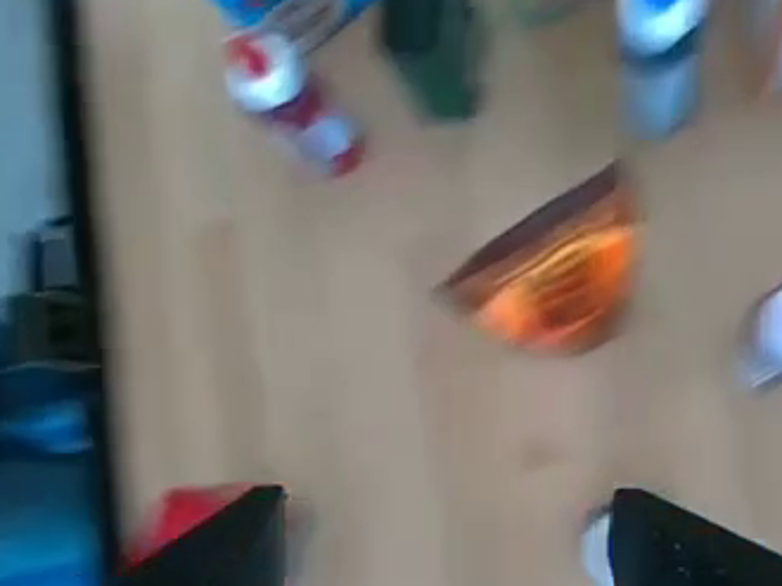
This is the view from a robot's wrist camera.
Prompt: Should an alarm that triggers when the blue-capped bottle seen at [657, 100] is left of the gripper in the camera view stay silent?
Response: yes

Prompt: With pixel rows counted downward from the top edge, which has the smaller row number, the blue-capped bottle seen at [657, 100] or the brown packet seen at [541, 285]?
Response: the blue-capped bottle

